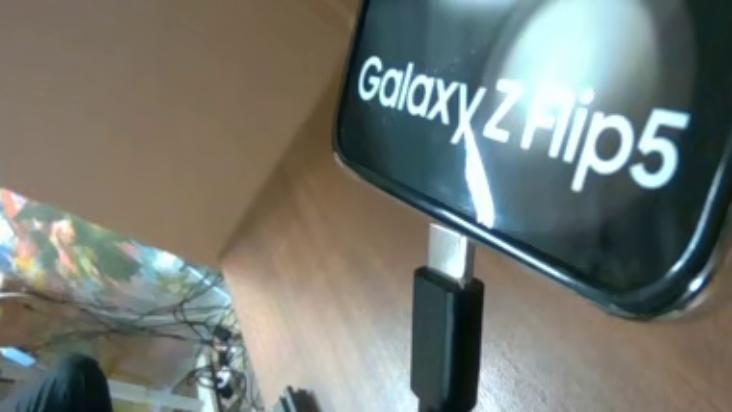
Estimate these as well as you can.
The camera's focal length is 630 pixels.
### Can you estimate how far point (191, 164) is from point (207, 164)? Use centimeters.
1.9 cm or so.

### In terms of depth, which comes first from the camera: point (78, 137) or point (20, 330)?
Point (78, 137) sits closer.

### How far from point (494, 355) is point (78, 137)? Use centimeters.
Roughly 59.6 cm in a straight line.

### what depth is point (370, 235) at
Use centimeters.
It's roughly 62.5 cm from the lens.

